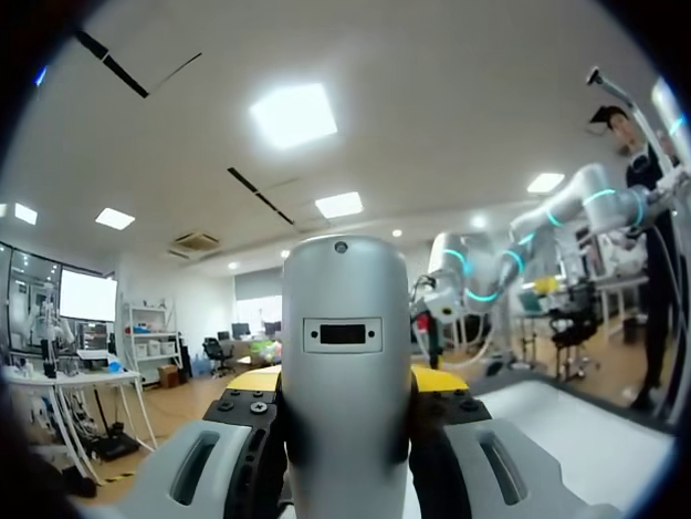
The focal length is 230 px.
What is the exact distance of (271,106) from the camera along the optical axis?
1457 millimetres

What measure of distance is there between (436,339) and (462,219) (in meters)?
4.561

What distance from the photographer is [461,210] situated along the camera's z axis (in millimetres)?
3998

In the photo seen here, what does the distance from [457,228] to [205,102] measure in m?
5.010

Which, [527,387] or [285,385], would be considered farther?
[527,387]

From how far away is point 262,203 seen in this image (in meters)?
2.970

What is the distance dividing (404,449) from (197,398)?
3804 mm

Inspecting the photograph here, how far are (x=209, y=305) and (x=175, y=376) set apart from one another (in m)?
2.056

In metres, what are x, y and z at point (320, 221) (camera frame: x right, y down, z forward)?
(-0.428, -0.633, 3.900)

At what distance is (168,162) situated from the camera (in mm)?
1714

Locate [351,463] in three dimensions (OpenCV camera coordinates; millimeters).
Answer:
(1, 74, 61)

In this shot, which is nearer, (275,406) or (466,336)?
(275,406)

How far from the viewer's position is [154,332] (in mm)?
3165

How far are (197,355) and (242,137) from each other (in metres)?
4.515

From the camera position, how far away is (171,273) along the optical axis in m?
4.040

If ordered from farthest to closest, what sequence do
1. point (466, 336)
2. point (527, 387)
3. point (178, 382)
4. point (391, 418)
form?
point (466, 336) > point (178, 382) > point (527, 387) > point (391, 418)

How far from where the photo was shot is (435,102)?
5.407ft

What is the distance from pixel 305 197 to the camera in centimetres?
307.0

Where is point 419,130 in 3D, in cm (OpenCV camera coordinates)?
(73.4, -131.2, 202.0)

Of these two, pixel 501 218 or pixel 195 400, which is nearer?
pixel 195 400

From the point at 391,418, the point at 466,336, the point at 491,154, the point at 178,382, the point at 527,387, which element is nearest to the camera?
the point at 391,418

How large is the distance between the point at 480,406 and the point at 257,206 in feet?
10.935

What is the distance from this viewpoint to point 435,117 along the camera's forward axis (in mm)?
1847
